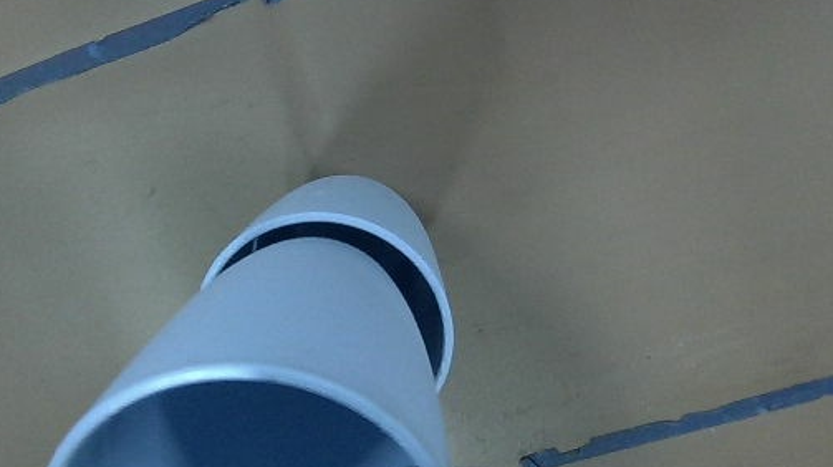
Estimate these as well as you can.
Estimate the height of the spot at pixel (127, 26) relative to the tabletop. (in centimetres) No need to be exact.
Its height is 0 centimeters.
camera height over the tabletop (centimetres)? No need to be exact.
It's 31 centimeters up.
